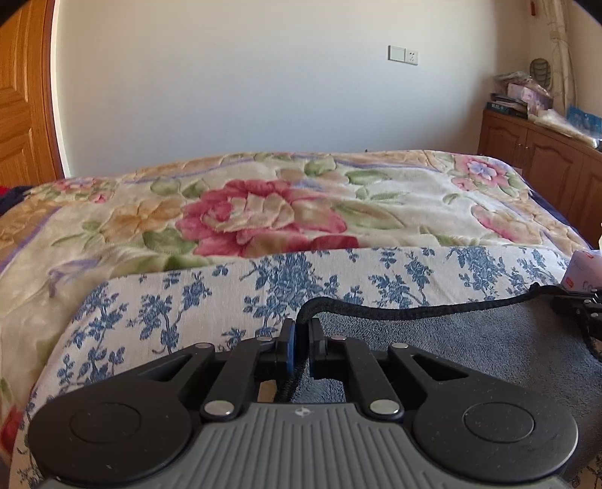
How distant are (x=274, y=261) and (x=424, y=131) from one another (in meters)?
1.399

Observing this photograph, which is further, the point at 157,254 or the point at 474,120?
the point at 474,120

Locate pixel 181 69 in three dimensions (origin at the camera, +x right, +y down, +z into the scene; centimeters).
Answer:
(-56.7, -88.5, 98.2)

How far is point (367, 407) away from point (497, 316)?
0.214 meters

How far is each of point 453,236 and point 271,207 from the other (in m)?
0.282

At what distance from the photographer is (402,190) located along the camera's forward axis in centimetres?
51.2

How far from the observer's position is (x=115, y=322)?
0.666 ft

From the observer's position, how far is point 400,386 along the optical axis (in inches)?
3.03

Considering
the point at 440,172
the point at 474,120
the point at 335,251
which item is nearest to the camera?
the point at 335,251

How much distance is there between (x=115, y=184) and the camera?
1.704ft

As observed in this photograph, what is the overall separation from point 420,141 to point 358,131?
36.0cm

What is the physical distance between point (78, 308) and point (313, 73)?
4.231 feet

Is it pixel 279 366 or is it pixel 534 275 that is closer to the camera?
pixel 279 366

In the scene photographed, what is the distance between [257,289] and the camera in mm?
247

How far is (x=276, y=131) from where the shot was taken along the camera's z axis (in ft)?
4.043

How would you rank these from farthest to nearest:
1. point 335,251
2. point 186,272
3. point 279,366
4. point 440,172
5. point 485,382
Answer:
point 440,172 > point 335,251 > point 186,272 > point 279,366 > point 485,382

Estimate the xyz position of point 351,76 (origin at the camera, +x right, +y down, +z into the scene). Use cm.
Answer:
(22.6, -87.3, 111.0)

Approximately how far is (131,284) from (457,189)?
601 mm

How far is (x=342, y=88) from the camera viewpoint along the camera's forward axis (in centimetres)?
114.3

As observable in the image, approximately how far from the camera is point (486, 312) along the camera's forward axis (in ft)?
0.684

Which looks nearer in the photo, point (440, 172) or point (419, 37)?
point (440, 172)

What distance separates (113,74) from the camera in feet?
2.953

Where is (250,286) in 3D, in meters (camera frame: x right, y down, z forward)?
(-0.049, 0.023, 0.251)
